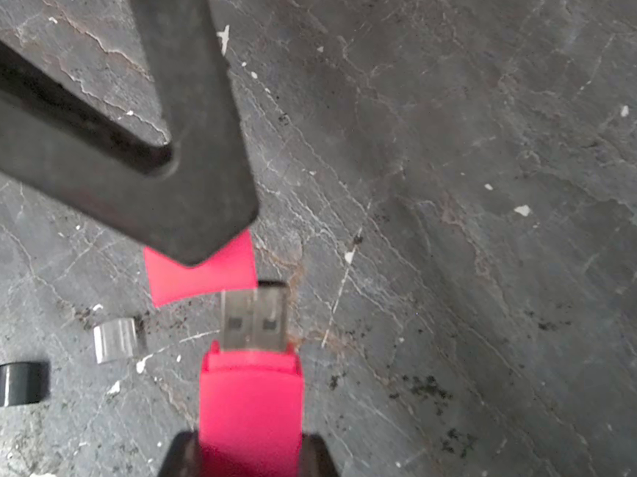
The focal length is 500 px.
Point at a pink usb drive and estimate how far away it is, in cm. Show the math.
Pixel: (251, 374)
Edge pixels: (198, 433), (300, 435)
Size in pixels = √((300 - 198)² + (435 - 433)²) = 102 px
Real size ≈ 1.8 cm
Depth = focal length × real size / size in pixels = 500 × 1.8 / 102 = 8.8 cm
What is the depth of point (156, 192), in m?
0.071
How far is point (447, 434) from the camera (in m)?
0.189
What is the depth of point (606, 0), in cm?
24.5
